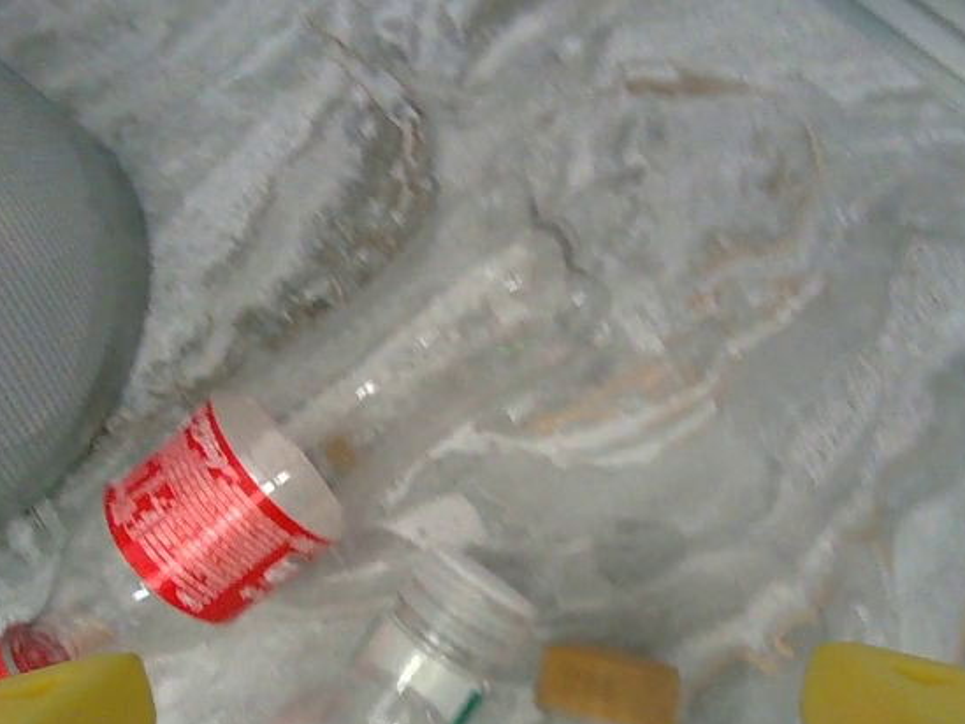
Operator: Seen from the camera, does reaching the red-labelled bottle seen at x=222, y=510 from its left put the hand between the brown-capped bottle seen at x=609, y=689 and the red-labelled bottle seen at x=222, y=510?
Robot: no
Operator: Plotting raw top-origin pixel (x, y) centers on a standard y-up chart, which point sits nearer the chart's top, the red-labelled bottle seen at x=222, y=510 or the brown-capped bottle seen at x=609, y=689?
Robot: the brown-capped bottle
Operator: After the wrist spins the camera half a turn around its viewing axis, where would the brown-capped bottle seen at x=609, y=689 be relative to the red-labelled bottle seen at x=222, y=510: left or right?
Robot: left
